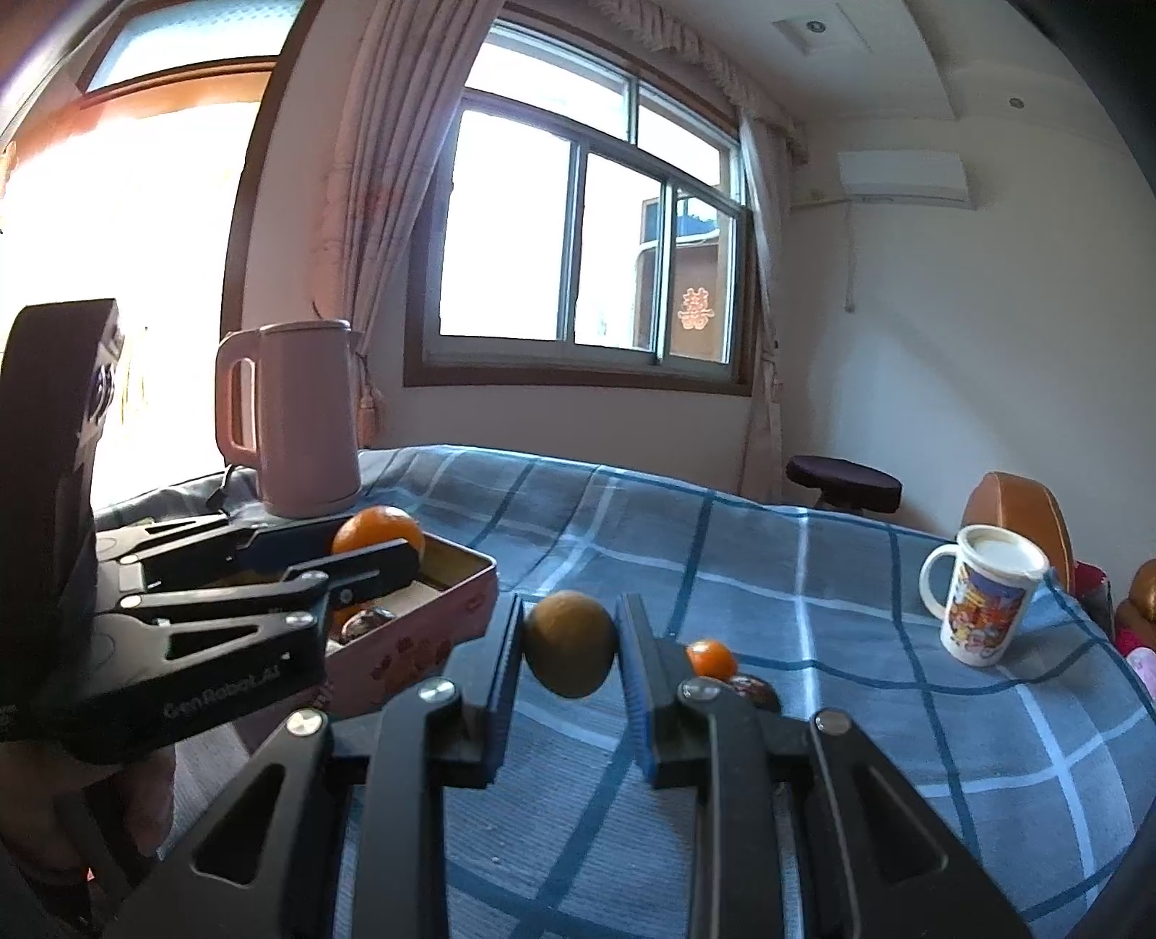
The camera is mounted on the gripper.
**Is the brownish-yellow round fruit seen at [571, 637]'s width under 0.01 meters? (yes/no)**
no

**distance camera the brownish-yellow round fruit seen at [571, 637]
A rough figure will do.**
approx. 11 centimeters

